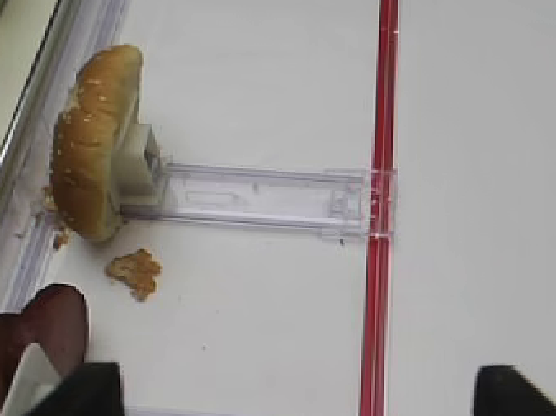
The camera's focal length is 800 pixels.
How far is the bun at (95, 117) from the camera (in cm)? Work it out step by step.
Actual size ≈ 8.2 cm
Endpoints: (78, 234), (106, 49)
Size in pixels = √((106 - 78)² + (234 - 49)²) = 187 px
Distance = focal length · actual size / size in pixels = 800 · 8.2 / 187 = 35.1 cm
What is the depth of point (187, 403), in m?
0.34
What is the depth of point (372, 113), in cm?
43.4
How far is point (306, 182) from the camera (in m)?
0.41
